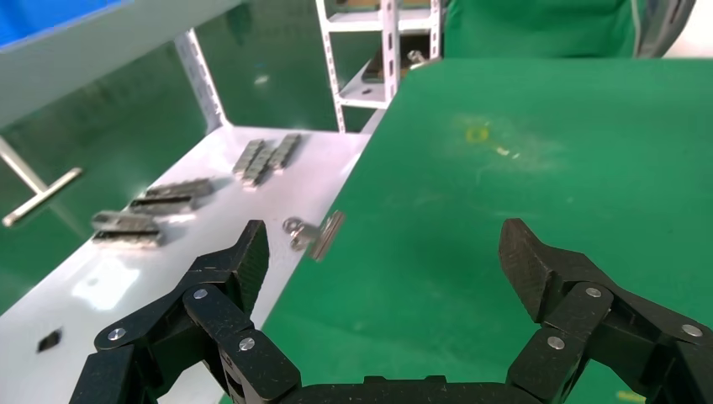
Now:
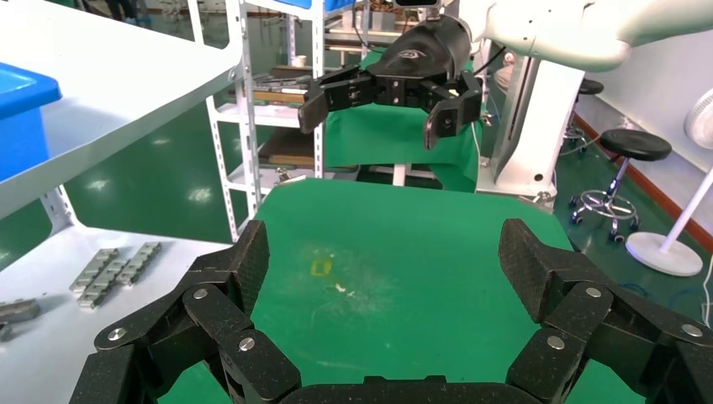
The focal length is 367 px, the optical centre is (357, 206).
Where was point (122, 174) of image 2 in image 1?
[241, 105]
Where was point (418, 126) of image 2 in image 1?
[555, 10]
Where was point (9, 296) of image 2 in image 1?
[190, 175]
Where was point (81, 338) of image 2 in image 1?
[247, 212]
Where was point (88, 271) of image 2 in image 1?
[244, 157]
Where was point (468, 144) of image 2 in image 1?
[624, 21]
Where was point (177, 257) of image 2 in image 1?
[318, 145]
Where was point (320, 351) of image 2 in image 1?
[493, 204]
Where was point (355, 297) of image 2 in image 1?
[521, 158]
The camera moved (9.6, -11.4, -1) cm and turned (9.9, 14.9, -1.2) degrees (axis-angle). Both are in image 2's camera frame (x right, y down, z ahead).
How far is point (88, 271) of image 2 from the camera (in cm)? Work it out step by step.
Match in image 1: (244, 157)
Lens distortion: small
Without the rotation = (244, 157) rotated by (-9.9, -14.9, 1.2) degrees = (130, 215)
Shift in y = 215 - 271 = -56 px
Pixels from centre = 215 - 206 = 9 px
Depth = (focal length × move down - pixels from centre × move ahead) / shift = (367 × (-11.4) - 9 × (-1)) / (-56) = (-4183.8 - (-9)) / (-56) = -4174.8 / (-56) = 74.5 cm
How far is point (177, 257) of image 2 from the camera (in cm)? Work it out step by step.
Match in image 1: (318, 145)
Lens distortion: small
Without the rotation = (318, 145) rotated by (-9.9, -14.9, 1.2) degrees = (218, 206)
Shift in y = 206 - 257 = -51 px
Pixels from centre = 206 - 206 = 0 px
Depth = (focal length × move down - pixels from centre × move ahead) / shift = (367 × (-11.4) - 0 × (-1)) / (-51) = (-4183.8 - 0) / (-51) = -4183.8 / (-51) = 82.0 cm
